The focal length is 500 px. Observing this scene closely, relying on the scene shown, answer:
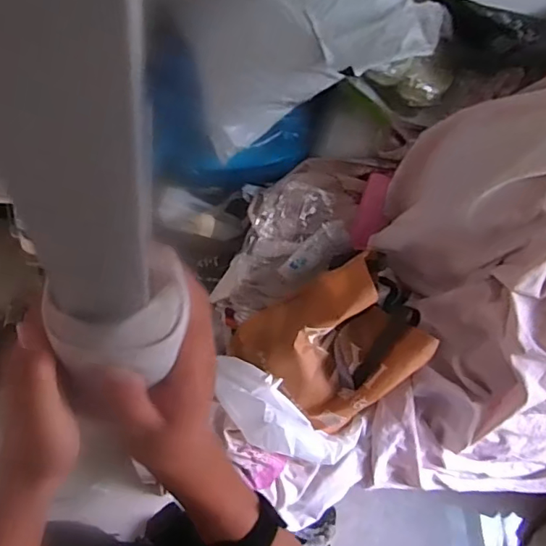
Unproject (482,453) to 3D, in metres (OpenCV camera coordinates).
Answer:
(0.434, 0.389, 1.098)

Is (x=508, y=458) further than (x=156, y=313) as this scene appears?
Yes

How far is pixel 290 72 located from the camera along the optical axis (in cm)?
93.5

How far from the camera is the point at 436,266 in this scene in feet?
3.138

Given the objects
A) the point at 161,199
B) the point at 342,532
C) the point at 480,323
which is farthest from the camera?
the point at 342,532

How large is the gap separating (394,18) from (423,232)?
342 mm

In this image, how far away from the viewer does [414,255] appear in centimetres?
99.1

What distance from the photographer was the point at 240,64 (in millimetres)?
956

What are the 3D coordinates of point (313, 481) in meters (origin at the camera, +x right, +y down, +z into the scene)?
(0.081, 0.422, 0.978)

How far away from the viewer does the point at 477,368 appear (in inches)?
36.45

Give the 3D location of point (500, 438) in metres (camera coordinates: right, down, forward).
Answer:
(0.457, 0.348, 1.078)

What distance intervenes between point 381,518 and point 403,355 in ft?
2.595

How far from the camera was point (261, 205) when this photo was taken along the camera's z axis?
1.067 metres

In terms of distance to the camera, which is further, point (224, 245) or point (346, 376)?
point (224, 245)

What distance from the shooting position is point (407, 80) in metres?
1.023

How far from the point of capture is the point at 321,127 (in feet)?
3.743

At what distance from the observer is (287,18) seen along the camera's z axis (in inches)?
35.85

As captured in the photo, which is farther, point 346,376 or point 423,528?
point 423,528

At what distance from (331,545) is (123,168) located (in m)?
1.491

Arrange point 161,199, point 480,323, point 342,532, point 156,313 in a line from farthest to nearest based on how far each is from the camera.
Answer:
point 342,532 > point 161,199 > point 480,323 > point 156,313

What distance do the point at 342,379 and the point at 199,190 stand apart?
1.622ft

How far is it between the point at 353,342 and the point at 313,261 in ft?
0.637

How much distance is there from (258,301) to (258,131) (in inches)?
13.26
